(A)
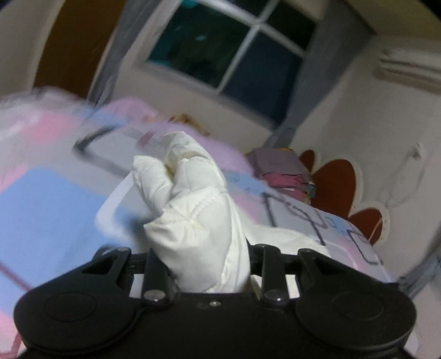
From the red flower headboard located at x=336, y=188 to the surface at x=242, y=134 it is 1.08 metres.
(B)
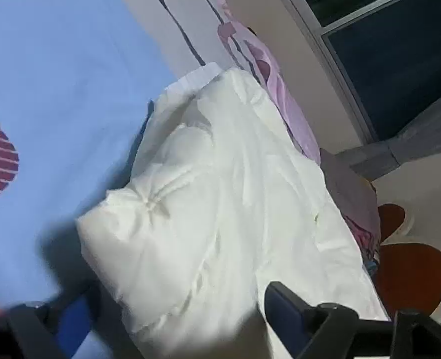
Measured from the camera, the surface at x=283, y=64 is 1.94 metres away.
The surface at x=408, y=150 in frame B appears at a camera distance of 2.04 metres.
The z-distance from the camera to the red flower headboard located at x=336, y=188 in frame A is 1.57 metres.
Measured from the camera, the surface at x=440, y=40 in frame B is 1.77 metres away.
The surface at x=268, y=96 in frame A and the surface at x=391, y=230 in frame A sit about 1.70 metres from each other.
